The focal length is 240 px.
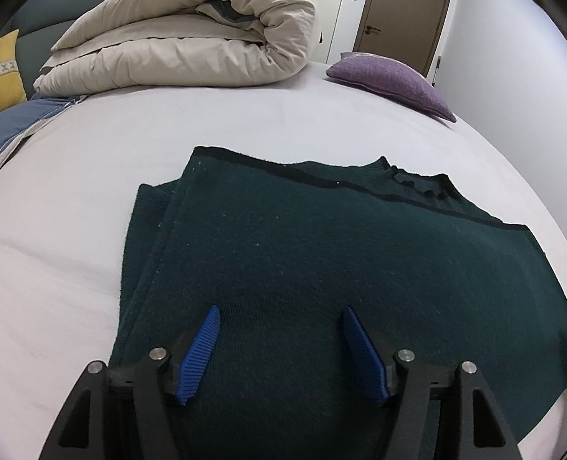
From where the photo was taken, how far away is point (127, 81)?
0.390 metres

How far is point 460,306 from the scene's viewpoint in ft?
0.368

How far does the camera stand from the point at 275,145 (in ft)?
0.815

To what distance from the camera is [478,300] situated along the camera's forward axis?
11.5 cm

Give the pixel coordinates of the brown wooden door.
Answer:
(402, 16)

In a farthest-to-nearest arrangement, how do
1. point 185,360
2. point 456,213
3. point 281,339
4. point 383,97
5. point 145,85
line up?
point 383,97 → point 145,85 → point 456,213 → point 281,339 → point 185,360

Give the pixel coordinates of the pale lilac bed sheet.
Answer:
(156, 134)

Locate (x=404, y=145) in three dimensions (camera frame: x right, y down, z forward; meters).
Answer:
(0.197, -0.141, 0.330)

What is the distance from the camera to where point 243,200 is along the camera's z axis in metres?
0.148

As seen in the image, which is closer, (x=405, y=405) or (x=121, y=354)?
(x=405, y=405)

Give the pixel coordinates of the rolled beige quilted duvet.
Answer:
[187, 46]

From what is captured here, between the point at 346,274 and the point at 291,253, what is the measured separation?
3.2 centimetres

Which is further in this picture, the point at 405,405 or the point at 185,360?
the point at 185,360

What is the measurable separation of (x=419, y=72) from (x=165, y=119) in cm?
262.0

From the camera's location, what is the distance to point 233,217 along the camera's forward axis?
0.455 feet

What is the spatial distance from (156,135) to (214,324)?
255mm

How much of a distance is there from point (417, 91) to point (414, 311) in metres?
0.710

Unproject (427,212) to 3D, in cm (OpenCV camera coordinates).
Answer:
(12.0, -1.6, 17.0)

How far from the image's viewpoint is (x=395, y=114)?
470 mm

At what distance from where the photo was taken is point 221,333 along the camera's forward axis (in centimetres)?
9.7
